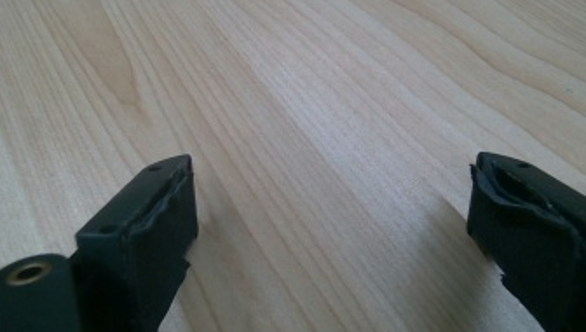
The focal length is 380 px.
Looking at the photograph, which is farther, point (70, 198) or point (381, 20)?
point (381, 20)

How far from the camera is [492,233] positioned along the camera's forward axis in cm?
8.0

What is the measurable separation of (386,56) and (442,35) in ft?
0.079

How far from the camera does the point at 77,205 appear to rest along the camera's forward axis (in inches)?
4.24

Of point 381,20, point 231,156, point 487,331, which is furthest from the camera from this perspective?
point 381,20

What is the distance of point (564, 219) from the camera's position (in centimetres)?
6.3

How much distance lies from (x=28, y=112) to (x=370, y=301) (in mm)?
120

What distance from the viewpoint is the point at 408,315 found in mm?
93

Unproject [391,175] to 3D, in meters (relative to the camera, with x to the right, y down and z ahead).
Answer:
(0.029, 0.003, 0.110)

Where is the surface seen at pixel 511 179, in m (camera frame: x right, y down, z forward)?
(0.045, 0.003, 0.076)

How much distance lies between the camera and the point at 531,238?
69mm

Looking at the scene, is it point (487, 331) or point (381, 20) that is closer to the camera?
point (487, 331)

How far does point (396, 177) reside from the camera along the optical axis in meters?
0.110

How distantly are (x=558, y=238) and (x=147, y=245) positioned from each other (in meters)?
0.068

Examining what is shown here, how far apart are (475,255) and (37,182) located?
12.4 centimetres

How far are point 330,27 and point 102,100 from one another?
8.4 cm

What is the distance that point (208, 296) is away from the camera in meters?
0.096

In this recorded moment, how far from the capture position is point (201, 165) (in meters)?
0.113

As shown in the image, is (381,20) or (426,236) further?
(381,20)

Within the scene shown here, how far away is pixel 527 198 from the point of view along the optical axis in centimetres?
7.2

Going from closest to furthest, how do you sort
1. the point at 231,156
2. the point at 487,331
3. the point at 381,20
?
the point at 487,331 < the point at 231,156 < the point at 381,20

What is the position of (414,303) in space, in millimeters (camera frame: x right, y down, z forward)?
(30, 34, 94)

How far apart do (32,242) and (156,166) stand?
1.97 inches
